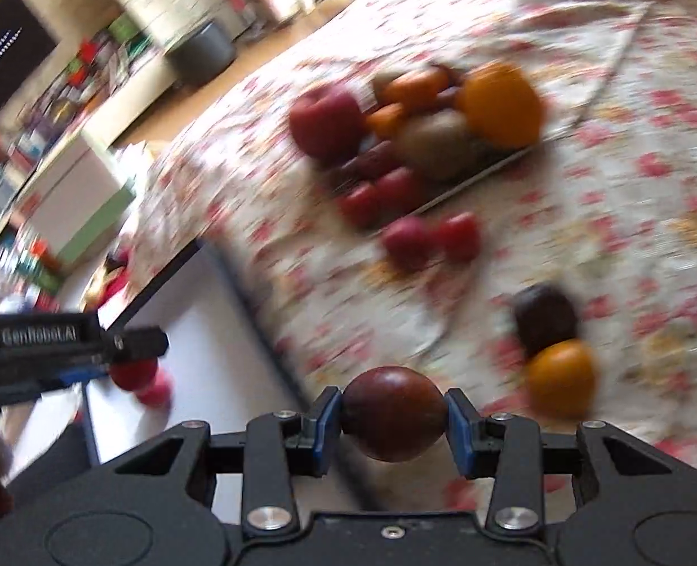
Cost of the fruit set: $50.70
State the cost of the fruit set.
The fruit set costs $50.70.
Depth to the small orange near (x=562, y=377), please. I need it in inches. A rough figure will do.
7 inches
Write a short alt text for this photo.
A black gripper holds a round, dark red-brown fruit above a floral cloth with more fruit on it.
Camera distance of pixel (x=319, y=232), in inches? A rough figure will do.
13 inches
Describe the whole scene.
A black two-jawed gripper in the foreground holds a shiny, dark red-brown fruit over a flowery cloth. A pile of mixed fruit sits further back, with a few loose pieces nearby, and a second gripper at the left holds something red over a white surface with a dark edge. The background is a blurry, cluttered room.
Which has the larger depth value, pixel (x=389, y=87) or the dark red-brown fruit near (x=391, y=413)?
pixel (x=389, y=87)
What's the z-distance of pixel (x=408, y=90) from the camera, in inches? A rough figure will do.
12 inches
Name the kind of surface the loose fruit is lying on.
A floral-patterned cloth
